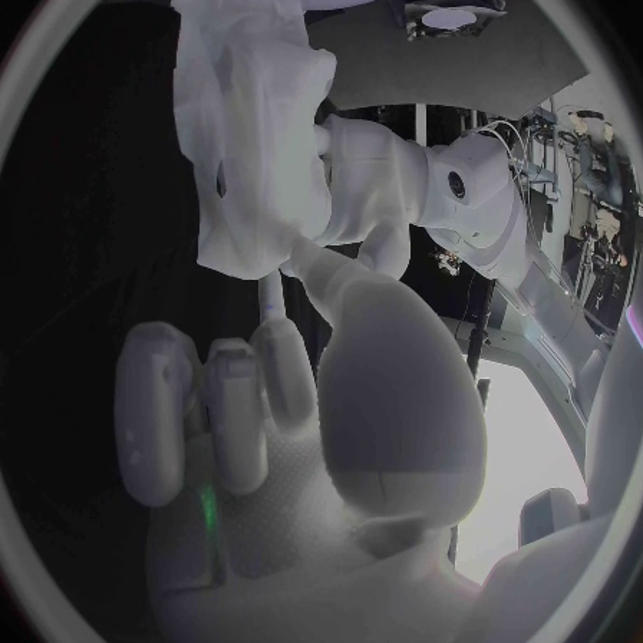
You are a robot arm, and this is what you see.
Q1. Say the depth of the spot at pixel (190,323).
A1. about 49.5 centimetres

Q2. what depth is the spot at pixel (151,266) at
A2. about 37.0 centimetres

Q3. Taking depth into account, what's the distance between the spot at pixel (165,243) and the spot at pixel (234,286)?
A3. about 26.7 centimetres

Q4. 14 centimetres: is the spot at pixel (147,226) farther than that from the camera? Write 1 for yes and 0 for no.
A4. 1

